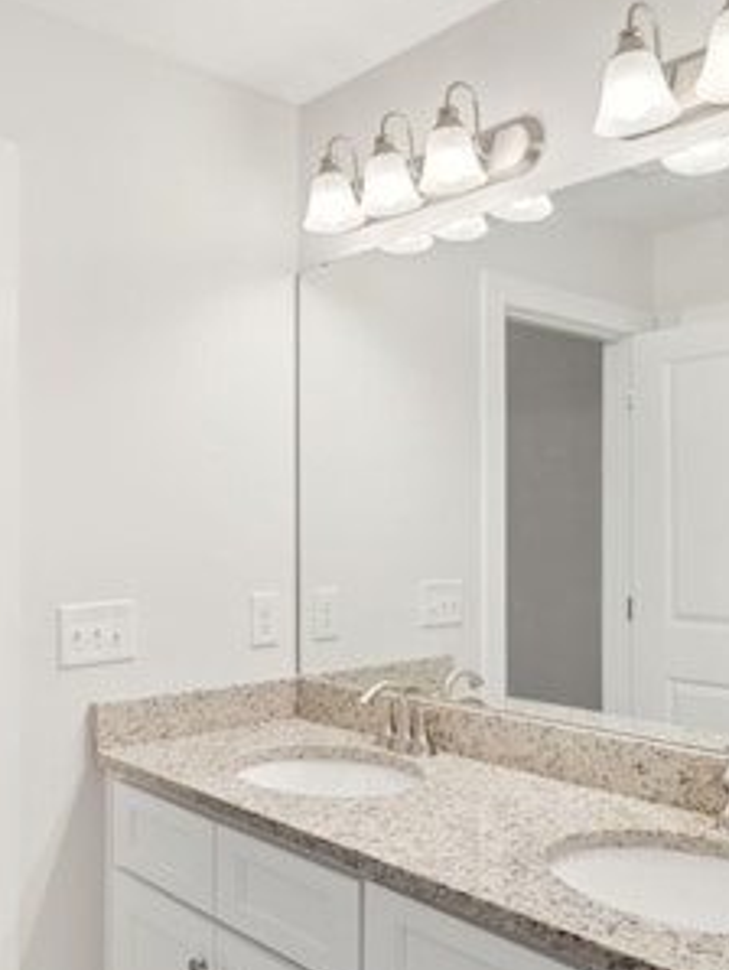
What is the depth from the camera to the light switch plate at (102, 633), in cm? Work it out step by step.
Edges: (58, 633), (136, 633)
Physical size across the line of sight ≈ 16.2 cm
Size in the image = 136 - 58 = 78 px
Focal length ≈ 980 px
Depth = focal length × physical size / size in the image = 980 × 16.2 / 78 = 203.5 cm
